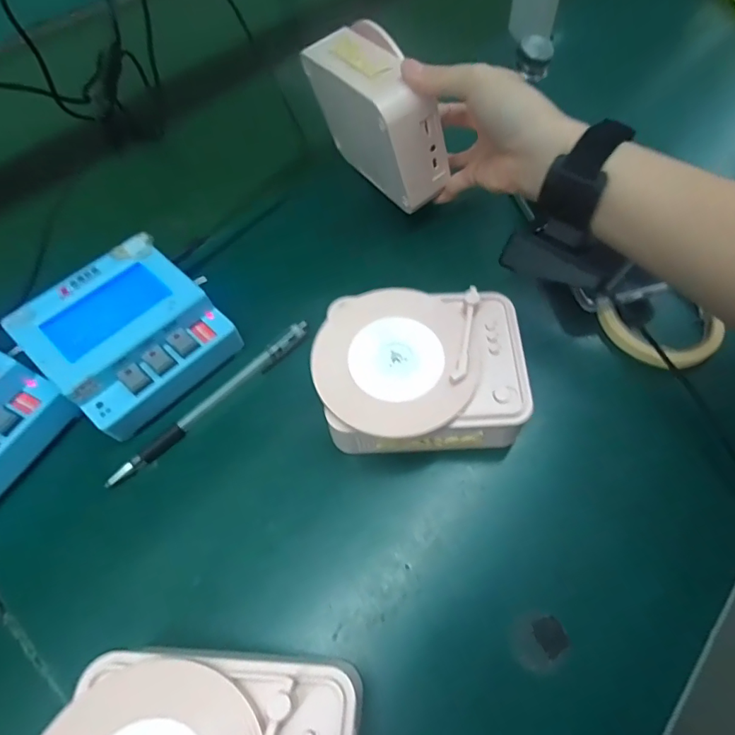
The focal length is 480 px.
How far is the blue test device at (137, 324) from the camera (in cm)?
32.4
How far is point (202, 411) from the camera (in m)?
0.322
